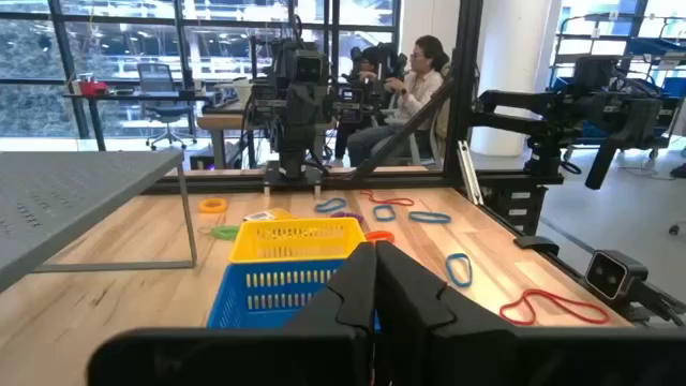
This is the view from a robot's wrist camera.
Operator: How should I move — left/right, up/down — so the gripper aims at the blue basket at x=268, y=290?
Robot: Left: 0.095 metres / down: 0.170 metres.
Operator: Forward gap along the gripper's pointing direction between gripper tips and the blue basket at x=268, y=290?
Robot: 0.224 metres.
